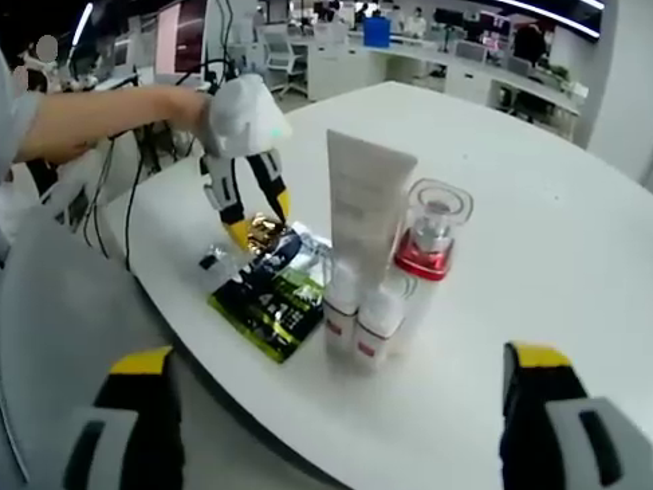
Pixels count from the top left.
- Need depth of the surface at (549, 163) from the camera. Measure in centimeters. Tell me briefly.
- From the lens, the surface at (549, 163) is about 55.4 cm away.
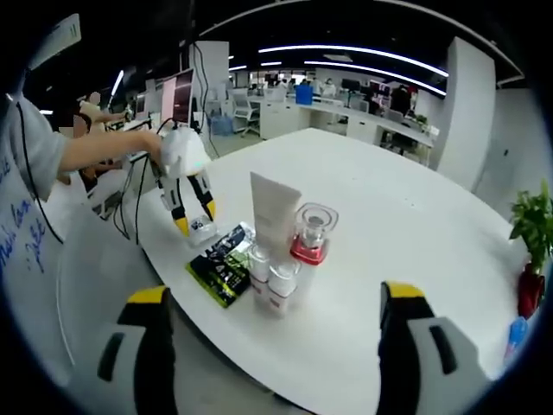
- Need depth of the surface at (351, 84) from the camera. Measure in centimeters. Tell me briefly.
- From the lens, the surface at (351, 84) is about 350.1 cm away.
